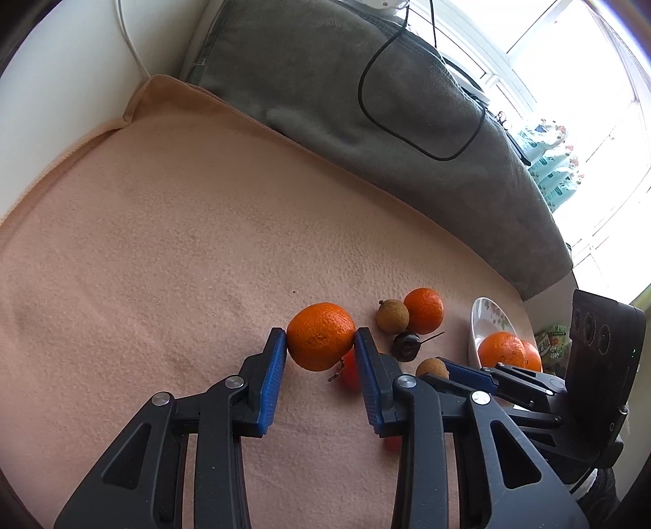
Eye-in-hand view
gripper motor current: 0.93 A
Please give distance of the spot at pixel column 287, row 66 from the point at column 349, row 368. Use a full sentence.
The distance of the spot at pixel column 287, row 66 from the point at column 349, row 368 is about 297 millimeters.
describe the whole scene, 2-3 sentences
A gripper holds an orange over a peach cloth, with another orange, small brown round items, a dark stemmed item and something red partly hidden behind the gripper. To the right, a patterned white bowl holds more orange fruit next to another black robotic device. Grey fabric with a black cable across it lies behind, and bright windows fill the upper right.
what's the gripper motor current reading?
0.93 A
I'd like the distance from the camera to the spot at pixel column 194, row 266. Use a full sentence.
The picture puts the spot at pixel column 194, row 266 at a depth of 141 millimeters.
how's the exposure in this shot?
The windows at upper right are blown out, but the cloth and fruit are clearly visible.
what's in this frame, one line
A black gripper with blue-lined fingertips is closed around an orange above a peach cloth, with more fruit and a bowl nearby.
Do you think the point at column 349, row 368 or the spot at pixel column 188, row 459 is closer to the camera? Use a full sentence.
Comparing the point at column 349, row 368 with the spot at pixel column 188, row 459, the nearer to the camera is the spot at pixel column 188, row 459.
